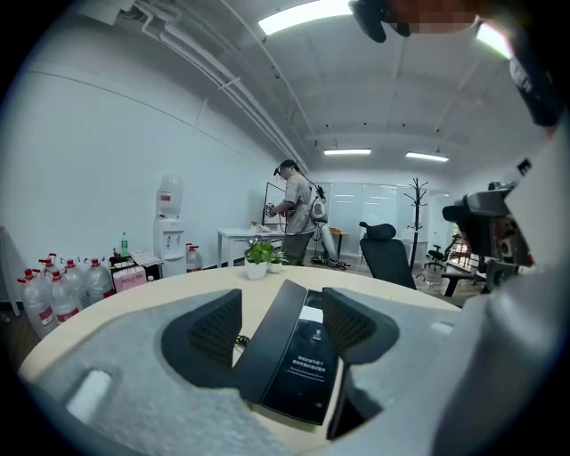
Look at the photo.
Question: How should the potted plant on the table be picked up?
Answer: Grip it gently by its white pot, keeping it upright and avoiding the leaves.

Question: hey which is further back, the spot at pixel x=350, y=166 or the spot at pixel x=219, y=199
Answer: the spot at pixel x=350, y=166

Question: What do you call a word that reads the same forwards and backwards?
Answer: A palindrome

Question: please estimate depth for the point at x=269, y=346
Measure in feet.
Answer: around 0.4ft

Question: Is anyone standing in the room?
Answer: Yes, one person.

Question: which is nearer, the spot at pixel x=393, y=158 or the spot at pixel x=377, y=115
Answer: the spot at pixel x=377, y=115

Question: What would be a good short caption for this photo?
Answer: Gripper above an office table

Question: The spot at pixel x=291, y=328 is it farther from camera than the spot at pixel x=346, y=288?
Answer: no

